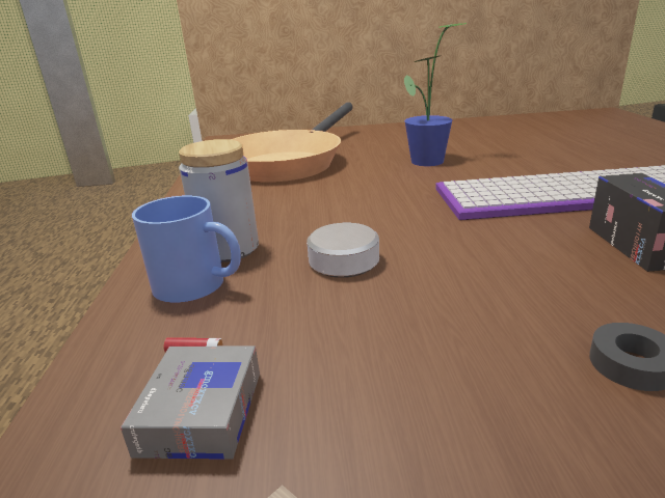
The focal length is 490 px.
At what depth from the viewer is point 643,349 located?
402mm

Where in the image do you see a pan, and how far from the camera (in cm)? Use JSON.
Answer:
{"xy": [292, 148], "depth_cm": 105.2}

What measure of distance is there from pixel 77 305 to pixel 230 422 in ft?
5.343

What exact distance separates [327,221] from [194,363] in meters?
0.359

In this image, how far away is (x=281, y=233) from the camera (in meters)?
0.677

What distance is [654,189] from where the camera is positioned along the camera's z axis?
55.0 cm

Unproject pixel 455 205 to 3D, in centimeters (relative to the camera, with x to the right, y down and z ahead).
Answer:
(17.6, -6.2, 69.5)

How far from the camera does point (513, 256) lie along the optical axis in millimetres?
576

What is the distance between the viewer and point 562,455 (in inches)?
12.71

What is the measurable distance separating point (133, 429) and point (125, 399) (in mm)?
75

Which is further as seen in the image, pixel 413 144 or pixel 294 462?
pixel 413 144

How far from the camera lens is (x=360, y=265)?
0.550 m

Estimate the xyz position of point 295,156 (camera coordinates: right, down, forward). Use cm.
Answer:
(-7.7, -19.3, 101.8)

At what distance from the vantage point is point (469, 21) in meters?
1.175

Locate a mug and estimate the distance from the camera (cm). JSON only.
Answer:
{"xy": [183, 248], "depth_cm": 50.7}

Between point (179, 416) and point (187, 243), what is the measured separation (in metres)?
0.212

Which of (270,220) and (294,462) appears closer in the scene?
(294,462)

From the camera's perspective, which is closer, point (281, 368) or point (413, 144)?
point (281, 368)

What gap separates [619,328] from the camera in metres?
0.411

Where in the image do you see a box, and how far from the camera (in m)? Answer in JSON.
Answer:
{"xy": [650, 221], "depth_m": 0.513}
